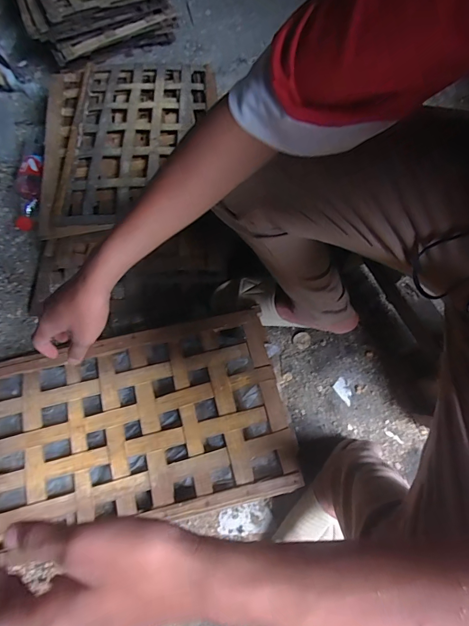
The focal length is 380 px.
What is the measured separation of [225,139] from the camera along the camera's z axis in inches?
13.37

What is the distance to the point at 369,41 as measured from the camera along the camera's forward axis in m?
0.24

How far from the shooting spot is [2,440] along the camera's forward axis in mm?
634

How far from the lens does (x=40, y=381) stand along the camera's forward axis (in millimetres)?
671

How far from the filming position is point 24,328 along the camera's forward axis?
74.7 centimetres

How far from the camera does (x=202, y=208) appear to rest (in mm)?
394

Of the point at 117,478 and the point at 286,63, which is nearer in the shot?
the point at 286,63

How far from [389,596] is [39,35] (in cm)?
127.2

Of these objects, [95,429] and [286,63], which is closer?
[286,63]

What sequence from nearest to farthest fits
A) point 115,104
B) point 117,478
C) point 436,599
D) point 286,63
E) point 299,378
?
1. point 436,599
2. point 286,63
3. point 117,478
4. point 299,378
5. point 115,104

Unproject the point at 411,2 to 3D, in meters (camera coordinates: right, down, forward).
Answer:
(0.102, -0.179, 0.216)

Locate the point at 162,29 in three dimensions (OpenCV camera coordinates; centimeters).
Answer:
(-21.5, -83.7, 109.5)

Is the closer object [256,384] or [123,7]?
[256,384]

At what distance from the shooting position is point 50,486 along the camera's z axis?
2.010ft

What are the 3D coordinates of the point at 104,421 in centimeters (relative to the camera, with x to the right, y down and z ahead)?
(-22.6, 18.8, 64.8)

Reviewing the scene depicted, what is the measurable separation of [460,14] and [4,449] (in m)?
0.78

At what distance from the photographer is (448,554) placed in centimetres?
21.2

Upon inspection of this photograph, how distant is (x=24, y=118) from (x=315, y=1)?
103.0 cm

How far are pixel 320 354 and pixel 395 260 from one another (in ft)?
1.24

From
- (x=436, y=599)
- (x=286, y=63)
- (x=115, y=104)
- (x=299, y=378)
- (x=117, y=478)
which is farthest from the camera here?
(x=115, y=104)

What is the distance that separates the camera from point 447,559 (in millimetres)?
207

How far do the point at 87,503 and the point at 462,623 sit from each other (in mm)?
569

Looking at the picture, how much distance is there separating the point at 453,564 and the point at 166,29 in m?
1.37
